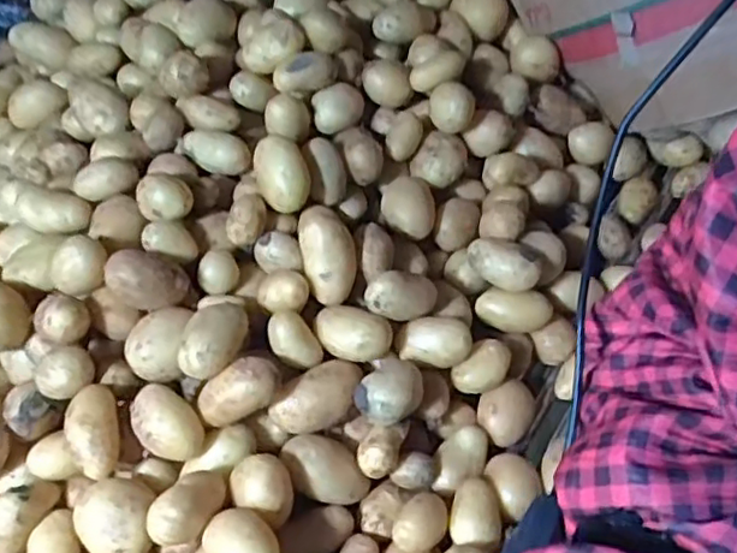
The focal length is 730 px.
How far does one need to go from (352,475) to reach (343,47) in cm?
38.0

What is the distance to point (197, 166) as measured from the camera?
2.003 feet

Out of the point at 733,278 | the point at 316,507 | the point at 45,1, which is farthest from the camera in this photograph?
the point at 45,1

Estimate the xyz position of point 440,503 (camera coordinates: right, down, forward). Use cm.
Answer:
(5.0, 15.6, 50.1)

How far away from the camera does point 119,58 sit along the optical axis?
2.392 ft

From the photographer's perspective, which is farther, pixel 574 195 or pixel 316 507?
pixel 574 195

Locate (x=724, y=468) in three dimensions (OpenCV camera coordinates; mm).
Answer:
(154, 83, 307)

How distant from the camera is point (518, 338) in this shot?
0.591m

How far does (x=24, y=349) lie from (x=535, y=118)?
1.594ft

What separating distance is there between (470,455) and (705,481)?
244mm

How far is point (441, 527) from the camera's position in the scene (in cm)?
49.0

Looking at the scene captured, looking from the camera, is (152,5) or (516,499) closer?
(516,499)

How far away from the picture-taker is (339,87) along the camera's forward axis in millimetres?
634

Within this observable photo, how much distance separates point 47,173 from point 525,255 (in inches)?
15.55

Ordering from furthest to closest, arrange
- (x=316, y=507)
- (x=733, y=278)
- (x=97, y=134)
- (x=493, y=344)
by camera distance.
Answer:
(x=97, y=134) > (x=493, y=344) > (x=316, y=507) > (x=733, y=278)

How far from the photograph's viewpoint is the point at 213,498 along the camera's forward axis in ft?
1.542

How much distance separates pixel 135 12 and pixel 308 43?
0.237m

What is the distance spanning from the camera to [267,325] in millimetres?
541

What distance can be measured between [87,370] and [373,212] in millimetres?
265

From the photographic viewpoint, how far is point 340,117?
631mm

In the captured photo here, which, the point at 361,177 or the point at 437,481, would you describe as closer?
the point at 437,481

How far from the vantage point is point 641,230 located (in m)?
0.674

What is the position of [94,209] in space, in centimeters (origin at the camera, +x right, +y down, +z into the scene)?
(-21.0, -5.1, 57.4)
